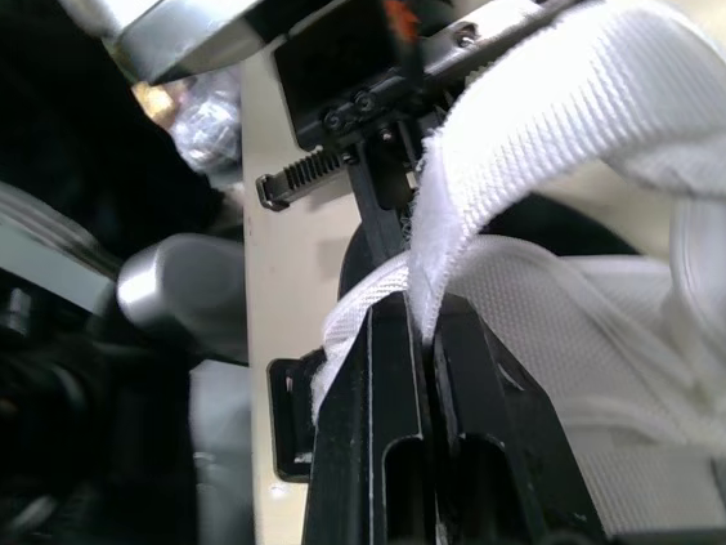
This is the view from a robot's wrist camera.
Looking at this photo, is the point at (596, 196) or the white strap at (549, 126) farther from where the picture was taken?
The point at (596, 196).
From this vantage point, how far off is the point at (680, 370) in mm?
Roughly 104 mm.
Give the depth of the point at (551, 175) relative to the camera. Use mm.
Roughly 62 mm.
